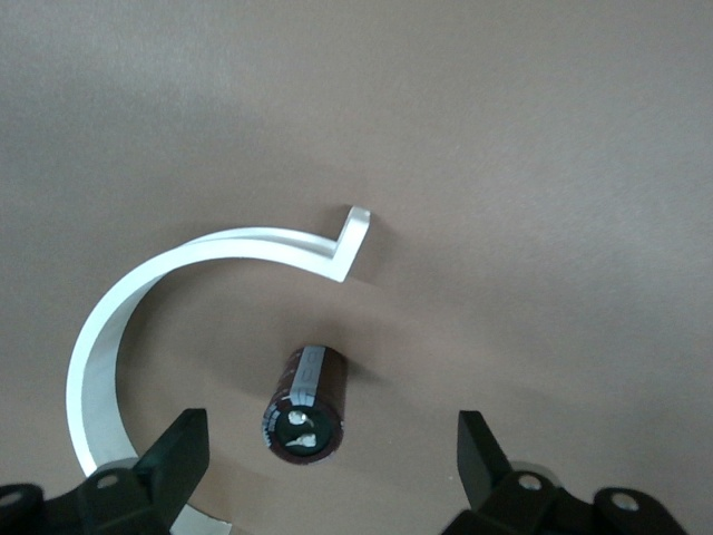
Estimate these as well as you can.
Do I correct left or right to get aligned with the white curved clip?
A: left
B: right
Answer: A
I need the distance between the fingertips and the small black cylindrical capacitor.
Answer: 0.7 inches
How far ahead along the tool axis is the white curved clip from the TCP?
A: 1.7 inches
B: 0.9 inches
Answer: B
